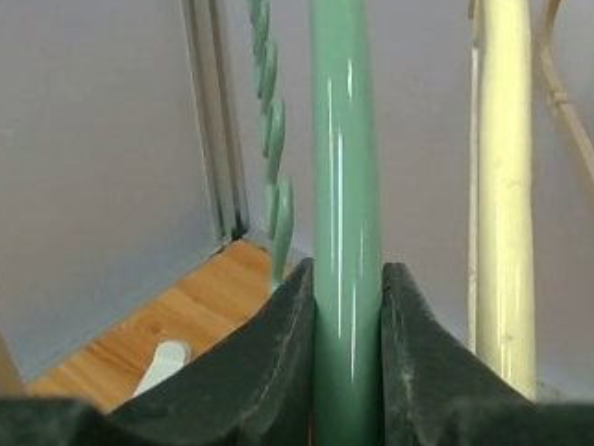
The distance from the camera to the spot at (415, 4) is 0.55 m.
From the viewpoint of this photo, the spot at (117, 173) is 0.74 m away.
The range from the camera to the spot at (239, 52) is 0.73 m.
